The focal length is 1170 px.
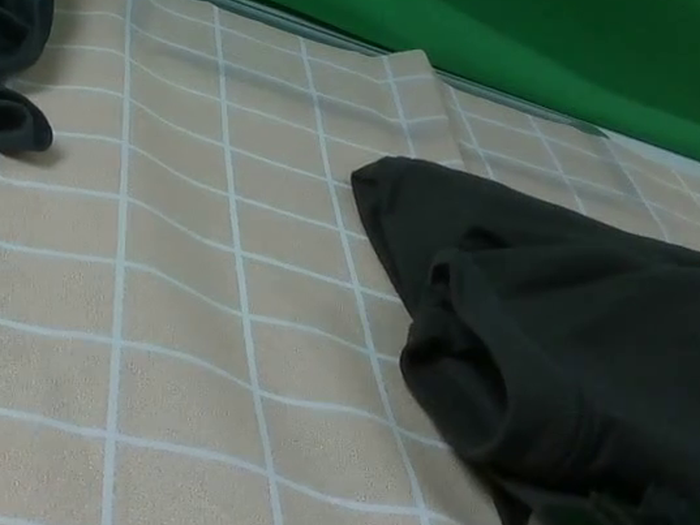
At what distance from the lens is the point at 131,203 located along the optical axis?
0.43m

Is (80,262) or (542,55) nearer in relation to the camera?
(80,262)

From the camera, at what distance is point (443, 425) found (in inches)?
15.54

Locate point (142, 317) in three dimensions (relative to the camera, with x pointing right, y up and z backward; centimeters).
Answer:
(-6.7, -1.8, -37.6)

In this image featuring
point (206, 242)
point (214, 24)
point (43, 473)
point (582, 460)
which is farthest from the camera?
point (214, 24)

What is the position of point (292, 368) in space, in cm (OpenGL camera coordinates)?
(-1.9, -3.5, -39.1)

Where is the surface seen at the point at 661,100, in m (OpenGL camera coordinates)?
(0.181, 0.095, -0.737)

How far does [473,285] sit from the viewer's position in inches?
16.46

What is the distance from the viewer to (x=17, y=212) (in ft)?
1.29

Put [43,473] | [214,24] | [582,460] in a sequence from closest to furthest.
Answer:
[43,473], [582,460], [214,24]

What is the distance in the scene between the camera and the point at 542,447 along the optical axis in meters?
0.36

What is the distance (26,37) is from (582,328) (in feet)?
0.81

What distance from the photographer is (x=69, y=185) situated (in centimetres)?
42.0

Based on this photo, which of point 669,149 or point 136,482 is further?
point 669,149

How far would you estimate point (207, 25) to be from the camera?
604mm

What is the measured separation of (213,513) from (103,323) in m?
0.08

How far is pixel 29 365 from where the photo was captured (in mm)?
334

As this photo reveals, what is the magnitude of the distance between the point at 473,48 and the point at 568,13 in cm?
5.6

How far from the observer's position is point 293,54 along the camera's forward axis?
61.9 centimetres

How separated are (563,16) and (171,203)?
336 mm

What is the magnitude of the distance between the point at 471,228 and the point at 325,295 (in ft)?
0.26

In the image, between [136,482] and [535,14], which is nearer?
[136,482]

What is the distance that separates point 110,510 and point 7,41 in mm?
246
